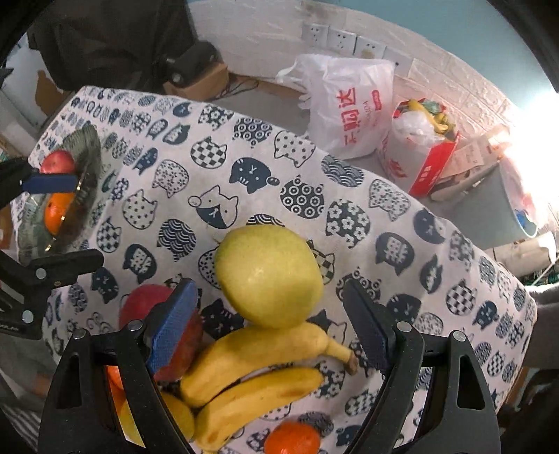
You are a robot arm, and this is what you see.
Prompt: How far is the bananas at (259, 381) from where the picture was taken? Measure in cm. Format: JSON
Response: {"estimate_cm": 13.4}

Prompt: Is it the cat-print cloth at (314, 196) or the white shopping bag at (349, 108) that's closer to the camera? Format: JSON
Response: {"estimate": "cat-print cloth"}

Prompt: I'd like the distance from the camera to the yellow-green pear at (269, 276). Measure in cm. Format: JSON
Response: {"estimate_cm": 12.1}

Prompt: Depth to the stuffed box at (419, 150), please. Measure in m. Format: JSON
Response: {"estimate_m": 0.364}

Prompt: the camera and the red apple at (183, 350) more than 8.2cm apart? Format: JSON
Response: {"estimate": true}

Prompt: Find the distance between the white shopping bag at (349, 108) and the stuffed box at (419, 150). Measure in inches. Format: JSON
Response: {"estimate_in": 8.4}

